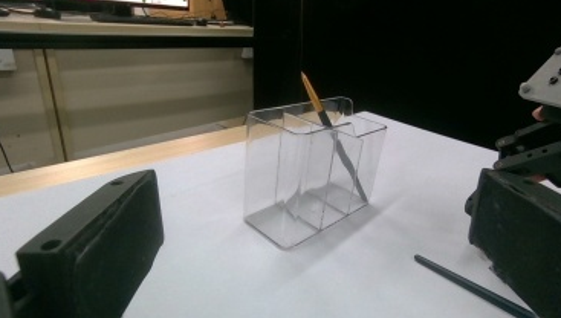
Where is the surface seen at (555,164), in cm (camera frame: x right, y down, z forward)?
(19.6, 0.4, 23.3)

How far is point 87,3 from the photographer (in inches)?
59.00

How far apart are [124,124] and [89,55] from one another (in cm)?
32.0

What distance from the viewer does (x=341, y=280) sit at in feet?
0.80

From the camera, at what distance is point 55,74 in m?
1.23

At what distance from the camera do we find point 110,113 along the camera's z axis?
144.0 centimetres

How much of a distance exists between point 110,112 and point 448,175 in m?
1.41

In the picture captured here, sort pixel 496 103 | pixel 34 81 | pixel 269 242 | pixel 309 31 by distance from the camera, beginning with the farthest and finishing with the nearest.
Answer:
pixel 309 31 → pixel 34 81 → pixel 496 103 → pixel 269 242

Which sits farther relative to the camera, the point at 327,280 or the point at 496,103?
the point at 496,103

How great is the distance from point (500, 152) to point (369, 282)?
15.6cm

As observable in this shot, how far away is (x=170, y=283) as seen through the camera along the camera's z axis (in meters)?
0.23

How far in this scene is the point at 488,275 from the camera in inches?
10.21

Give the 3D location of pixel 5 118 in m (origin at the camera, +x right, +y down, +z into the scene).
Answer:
(-0.960, -0.141, 1.158)

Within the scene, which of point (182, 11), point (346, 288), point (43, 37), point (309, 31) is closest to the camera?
point (346, 288)

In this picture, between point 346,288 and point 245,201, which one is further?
point 245,201

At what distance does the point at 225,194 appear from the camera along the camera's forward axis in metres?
0.34

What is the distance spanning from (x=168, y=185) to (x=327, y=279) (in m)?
0.19

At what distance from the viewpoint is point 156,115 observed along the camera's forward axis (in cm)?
160.1

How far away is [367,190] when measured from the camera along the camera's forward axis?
1.091ft

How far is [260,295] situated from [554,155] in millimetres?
229

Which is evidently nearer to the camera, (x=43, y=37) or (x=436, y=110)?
(x=43, y=37)

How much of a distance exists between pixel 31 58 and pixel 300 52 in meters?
1.02

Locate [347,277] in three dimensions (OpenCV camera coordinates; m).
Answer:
(0.050, 0.089, 0.247)
